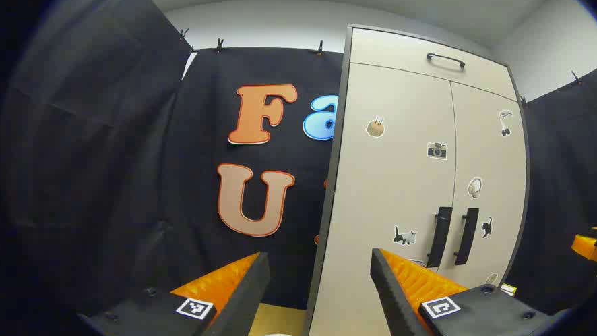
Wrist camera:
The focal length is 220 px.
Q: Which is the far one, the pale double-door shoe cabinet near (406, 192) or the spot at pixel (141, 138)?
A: The spot at pixel (141, 138)
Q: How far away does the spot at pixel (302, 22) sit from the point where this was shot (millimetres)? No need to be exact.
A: About 1283 millimetres
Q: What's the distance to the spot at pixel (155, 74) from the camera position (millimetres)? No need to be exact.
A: About 730 millimetres
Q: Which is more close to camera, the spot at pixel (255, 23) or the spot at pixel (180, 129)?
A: The spot at pixel (180, 129)
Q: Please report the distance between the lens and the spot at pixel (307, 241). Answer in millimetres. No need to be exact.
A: About 851 millimetres
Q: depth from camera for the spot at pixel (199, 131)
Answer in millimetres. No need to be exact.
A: About 939 millimetres
